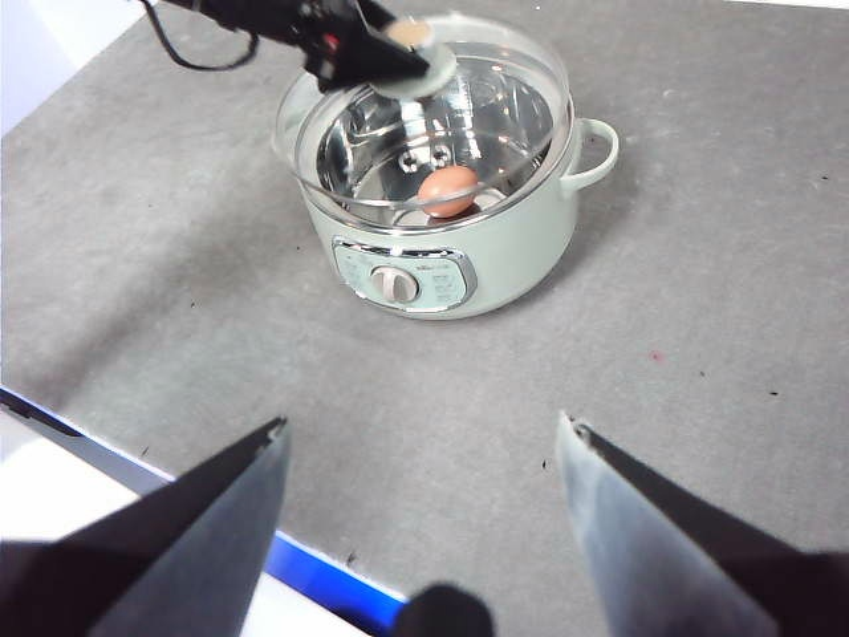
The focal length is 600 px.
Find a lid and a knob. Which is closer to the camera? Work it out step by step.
Lid: pixel (487, 112), depth ≈ 55.2 cm
Knob: pixel (395, 284), depth ≈ 47.4 cm
Depths: 47.4 < 55.2
Closer: knob
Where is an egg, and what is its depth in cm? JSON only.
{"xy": [449, 179], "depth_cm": 53.9}
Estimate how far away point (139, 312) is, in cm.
61.8
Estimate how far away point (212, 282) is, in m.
0.62
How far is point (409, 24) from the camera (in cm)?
48.8
